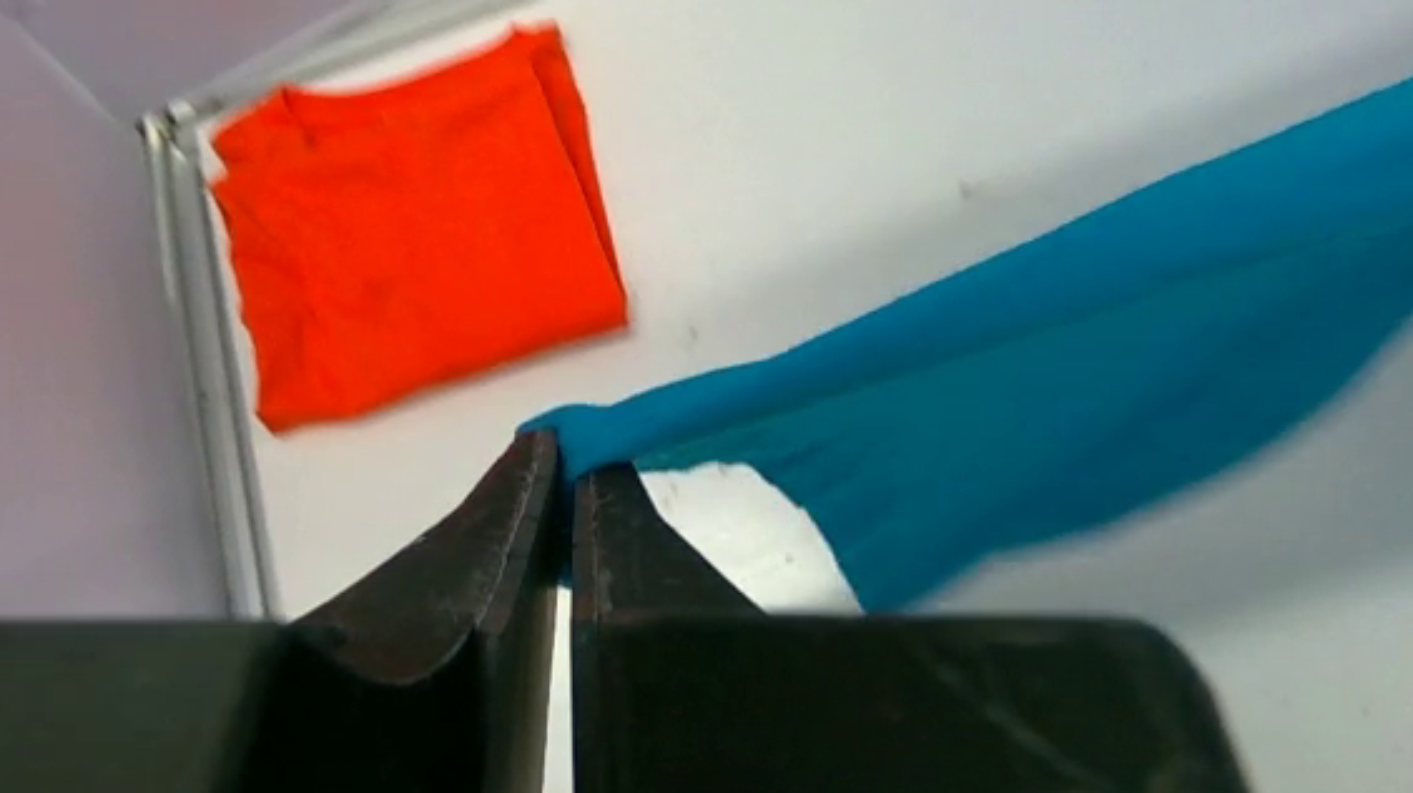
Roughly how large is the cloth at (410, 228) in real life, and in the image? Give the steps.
Physical size: about 23.9 cm
Endpoints: (237, 272), (595, 182)
Apparent size = sqrt((595 - 237)^2 + (272 - 182)^2) = 369 px
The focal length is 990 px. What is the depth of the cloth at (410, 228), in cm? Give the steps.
Distance from the camera = focal length * physical size / apparent size = 990 * 23.9 / 369 = 64.1 cm
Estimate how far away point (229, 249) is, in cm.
63.9
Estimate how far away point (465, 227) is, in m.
0.62
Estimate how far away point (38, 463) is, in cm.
50.3
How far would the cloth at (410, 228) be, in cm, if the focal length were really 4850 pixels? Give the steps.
Distance from the camera = focal length * physical size / apparent size = 4850 * 23.9 / 369 = 314.1 cm
